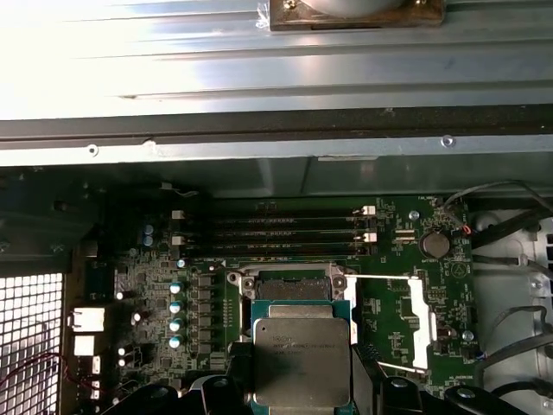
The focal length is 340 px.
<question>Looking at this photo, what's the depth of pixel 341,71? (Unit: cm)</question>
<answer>around 31.1 cm</answer>
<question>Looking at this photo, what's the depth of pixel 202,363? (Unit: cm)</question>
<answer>around 26.6 cm</answer>
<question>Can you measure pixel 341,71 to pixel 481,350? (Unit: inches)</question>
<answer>around 10.3 in</answer>
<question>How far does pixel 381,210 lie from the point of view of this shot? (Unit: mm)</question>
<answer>around 276 mm</answer>
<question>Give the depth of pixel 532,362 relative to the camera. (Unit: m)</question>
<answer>around 0.271 m</answer>
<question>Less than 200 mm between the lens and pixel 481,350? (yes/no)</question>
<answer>no</answer>
